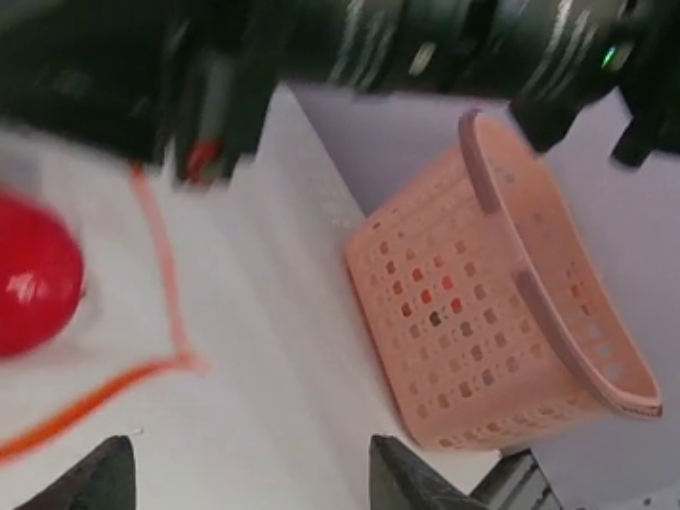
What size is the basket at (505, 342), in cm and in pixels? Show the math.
Real span ≈ 24.6 cm
Edge pixels: (416, 179), (546, 435)
Span in the image = sqrt((546 - 416)^2 + (435 - 179)^2) = 287 px
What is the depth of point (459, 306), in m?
0.616
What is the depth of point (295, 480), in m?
0.524
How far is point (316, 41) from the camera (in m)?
0.188
